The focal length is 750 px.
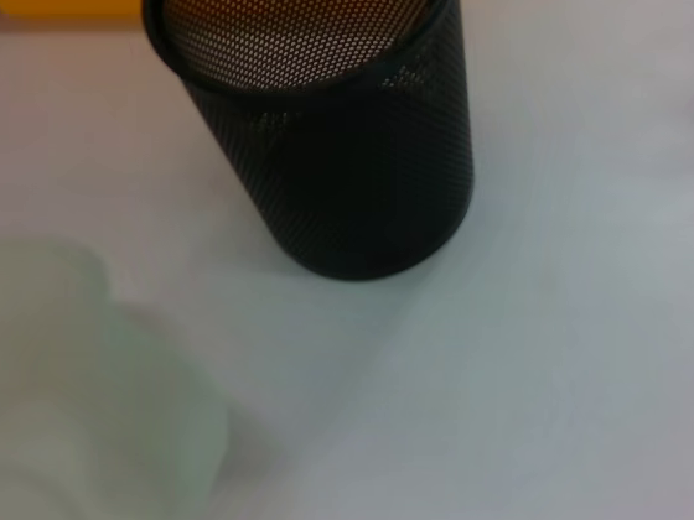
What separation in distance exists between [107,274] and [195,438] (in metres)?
0.081

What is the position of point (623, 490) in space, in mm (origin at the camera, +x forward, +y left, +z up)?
(217, -80, -67)

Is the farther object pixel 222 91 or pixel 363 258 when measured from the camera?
pixel 363 258

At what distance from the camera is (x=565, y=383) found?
0.235m

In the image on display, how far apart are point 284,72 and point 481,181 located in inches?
3.16

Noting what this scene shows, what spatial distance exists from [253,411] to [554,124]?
0.150m

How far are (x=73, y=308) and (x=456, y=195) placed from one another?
131 mm

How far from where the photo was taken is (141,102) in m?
0.327

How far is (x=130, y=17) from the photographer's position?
35.1 centimetres

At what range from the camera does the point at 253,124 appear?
190 millimetres

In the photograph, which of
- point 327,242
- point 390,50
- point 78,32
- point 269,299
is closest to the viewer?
point 390,50

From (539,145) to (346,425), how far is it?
0.404ft

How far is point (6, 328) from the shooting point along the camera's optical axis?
25.7cm

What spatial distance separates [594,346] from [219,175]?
0.155 meters

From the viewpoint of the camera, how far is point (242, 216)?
0.289 metres

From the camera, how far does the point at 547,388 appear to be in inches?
9.26

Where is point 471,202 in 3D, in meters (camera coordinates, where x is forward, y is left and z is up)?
(0.272, -0.045, 0.021)

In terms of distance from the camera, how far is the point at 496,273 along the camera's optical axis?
0.257 m

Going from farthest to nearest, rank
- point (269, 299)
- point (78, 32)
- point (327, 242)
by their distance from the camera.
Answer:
point (78, 32) > point (269, 299) > point (327, 242)

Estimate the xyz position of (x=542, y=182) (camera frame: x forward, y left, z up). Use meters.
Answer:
(0.269, -0.069, 0.028)

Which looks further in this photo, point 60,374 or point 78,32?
point 78,32

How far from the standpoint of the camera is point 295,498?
9.31 inches

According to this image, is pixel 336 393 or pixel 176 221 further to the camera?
pixel 176 221
